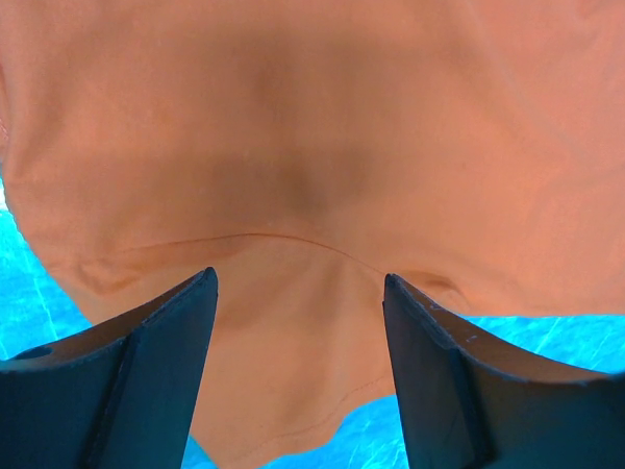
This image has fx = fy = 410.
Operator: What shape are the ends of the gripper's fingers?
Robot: Tapered with rounded tips
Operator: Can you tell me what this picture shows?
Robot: Two dark gripper fingers are reaching over a creased orange cloth that lies on a bright blue surface.
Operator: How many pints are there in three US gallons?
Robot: There are 24 US pints in three US gallons.
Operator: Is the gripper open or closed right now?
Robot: Open
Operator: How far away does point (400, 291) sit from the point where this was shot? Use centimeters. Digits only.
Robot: 12.5
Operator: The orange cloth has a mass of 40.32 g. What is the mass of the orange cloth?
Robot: The orange cloth has a mass of 40.32 g.
